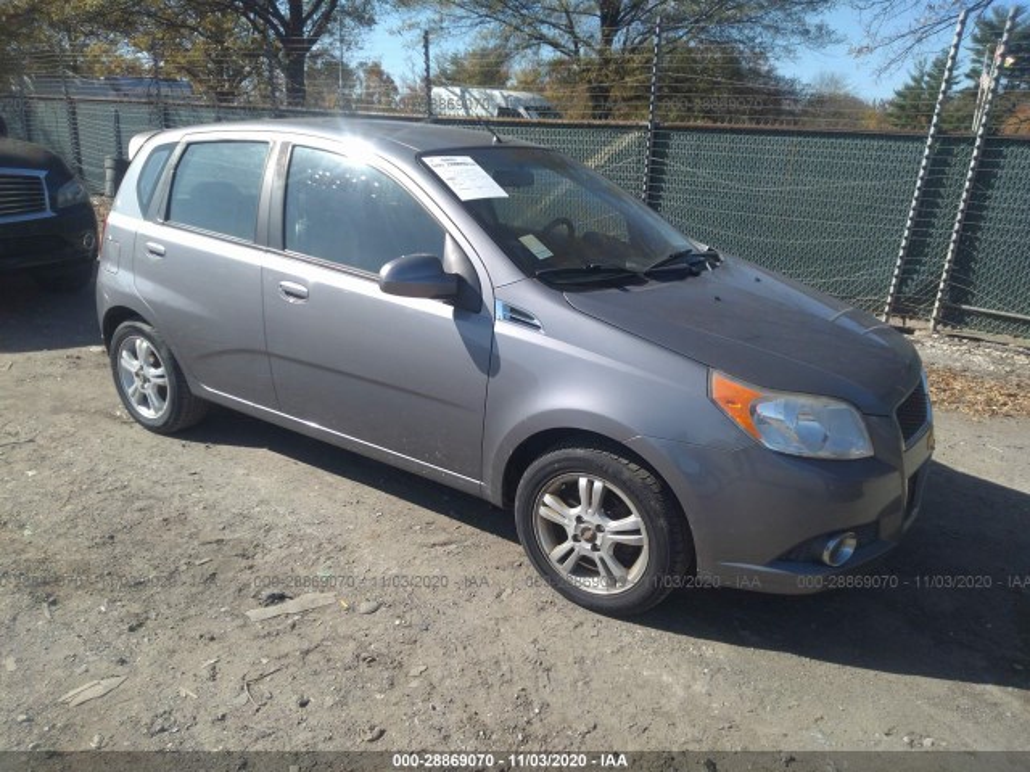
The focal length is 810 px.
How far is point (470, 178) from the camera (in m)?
3.496
